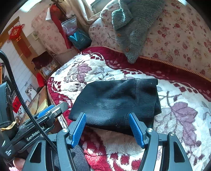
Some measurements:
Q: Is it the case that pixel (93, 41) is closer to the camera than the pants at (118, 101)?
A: no
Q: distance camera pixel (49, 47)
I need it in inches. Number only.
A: 40.2
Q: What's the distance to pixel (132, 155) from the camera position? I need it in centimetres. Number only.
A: 13.4
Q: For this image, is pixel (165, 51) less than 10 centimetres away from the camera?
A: no
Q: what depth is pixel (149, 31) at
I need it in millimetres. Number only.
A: 283
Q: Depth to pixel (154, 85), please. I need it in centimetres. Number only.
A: 15.1
